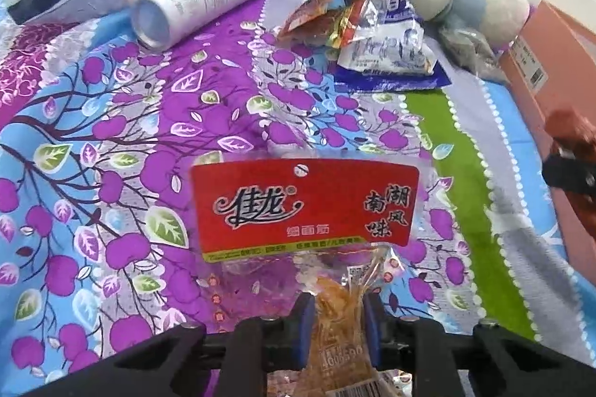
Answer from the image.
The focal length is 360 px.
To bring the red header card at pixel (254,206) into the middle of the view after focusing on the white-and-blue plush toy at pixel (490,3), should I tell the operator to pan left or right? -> Left.
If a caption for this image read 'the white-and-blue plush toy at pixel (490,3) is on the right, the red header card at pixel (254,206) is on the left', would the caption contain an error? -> No.
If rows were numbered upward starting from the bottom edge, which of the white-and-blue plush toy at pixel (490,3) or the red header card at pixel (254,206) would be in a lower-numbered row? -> The red header card.
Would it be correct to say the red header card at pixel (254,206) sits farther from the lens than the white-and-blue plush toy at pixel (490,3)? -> No.
